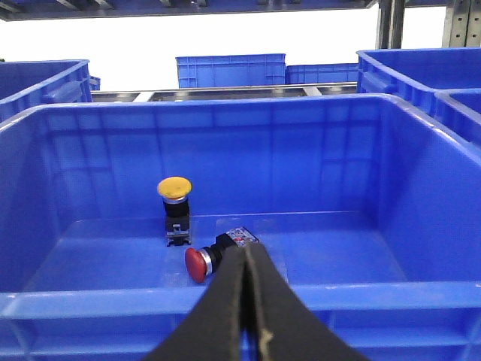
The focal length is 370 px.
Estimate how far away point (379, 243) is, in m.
0.42
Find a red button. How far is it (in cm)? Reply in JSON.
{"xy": [196, 265], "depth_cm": 36.4}
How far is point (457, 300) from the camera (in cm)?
15.9
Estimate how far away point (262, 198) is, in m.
0.47
